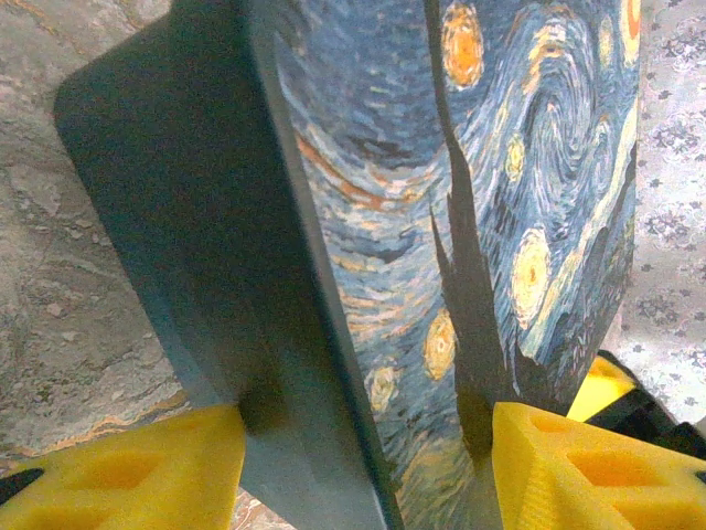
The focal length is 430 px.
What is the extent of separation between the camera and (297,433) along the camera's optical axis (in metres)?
0.074

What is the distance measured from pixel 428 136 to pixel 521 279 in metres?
0.046

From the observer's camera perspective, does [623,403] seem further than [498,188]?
Yes

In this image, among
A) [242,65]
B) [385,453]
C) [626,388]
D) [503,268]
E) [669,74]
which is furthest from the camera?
[669,74]

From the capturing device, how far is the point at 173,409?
4.58 inches

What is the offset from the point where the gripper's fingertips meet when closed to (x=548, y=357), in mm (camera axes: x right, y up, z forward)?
(49, 11, 21)

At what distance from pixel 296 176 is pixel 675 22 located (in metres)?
0.730

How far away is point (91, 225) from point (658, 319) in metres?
0.692

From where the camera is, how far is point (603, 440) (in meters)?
0.071

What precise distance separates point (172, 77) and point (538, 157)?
0.073 metres

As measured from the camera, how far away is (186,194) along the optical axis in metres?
0.063

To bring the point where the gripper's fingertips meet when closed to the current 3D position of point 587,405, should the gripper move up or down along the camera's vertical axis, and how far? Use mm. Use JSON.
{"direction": "down", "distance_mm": 35}

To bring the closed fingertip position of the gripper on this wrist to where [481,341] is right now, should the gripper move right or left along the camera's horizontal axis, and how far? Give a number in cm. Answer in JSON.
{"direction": "right", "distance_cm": 2.2}

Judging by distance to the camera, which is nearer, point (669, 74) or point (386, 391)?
point (386, 391)

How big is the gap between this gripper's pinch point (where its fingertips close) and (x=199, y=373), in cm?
3.9

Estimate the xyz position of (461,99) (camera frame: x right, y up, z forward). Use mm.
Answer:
(16, 25, 66)

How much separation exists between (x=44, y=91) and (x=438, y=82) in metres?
0.081

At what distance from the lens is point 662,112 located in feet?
1.885

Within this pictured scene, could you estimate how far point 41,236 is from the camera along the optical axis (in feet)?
0.297

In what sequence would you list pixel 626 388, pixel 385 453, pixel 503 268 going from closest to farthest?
pixel 385 453 → pixel 503 268 → pixel 626 388

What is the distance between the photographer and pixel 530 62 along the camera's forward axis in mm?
82

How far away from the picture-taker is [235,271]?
0.206 ft

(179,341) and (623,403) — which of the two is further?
(623,403)

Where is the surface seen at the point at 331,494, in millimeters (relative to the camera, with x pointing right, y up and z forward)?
(-5, -41, 77)

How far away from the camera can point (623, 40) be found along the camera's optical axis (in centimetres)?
13.3

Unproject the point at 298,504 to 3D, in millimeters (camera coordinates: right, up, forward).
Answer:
(-13, -51, 93)

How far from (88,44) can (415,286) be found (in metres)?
0.090
